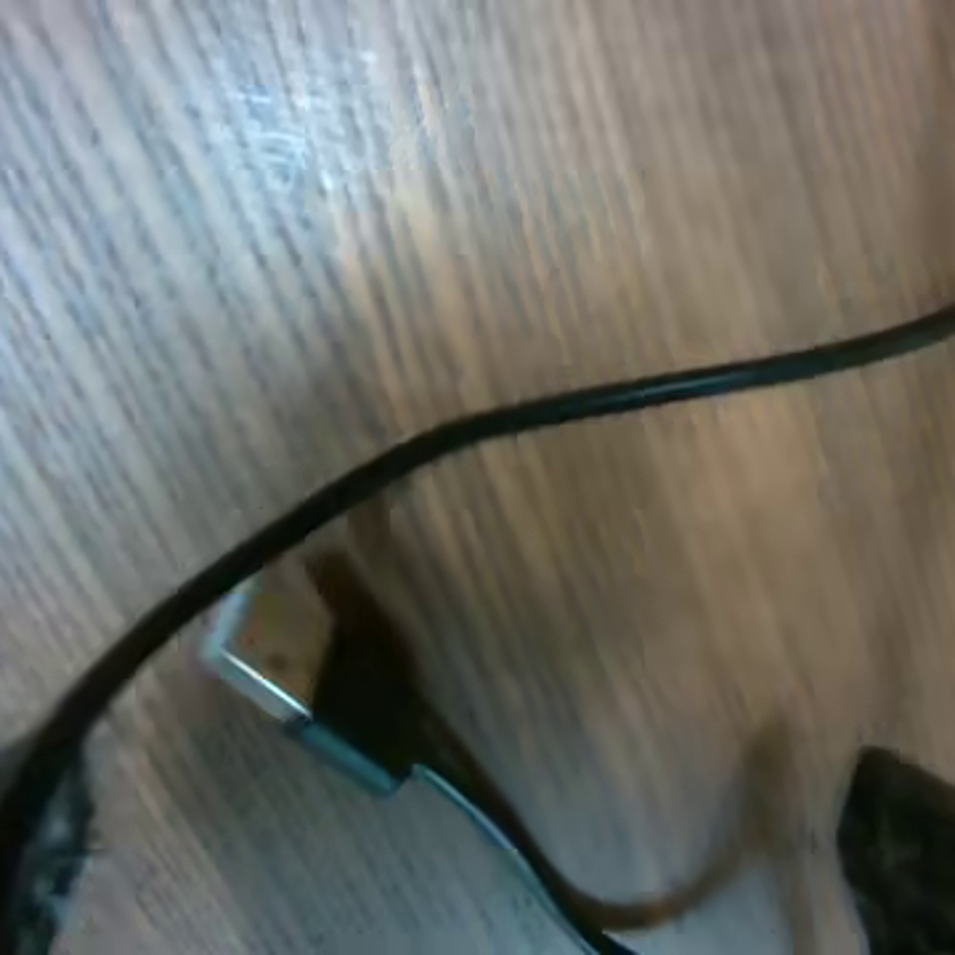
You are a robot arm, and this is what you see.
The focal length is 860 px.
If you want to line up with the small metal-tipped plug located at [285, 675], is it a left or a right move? left
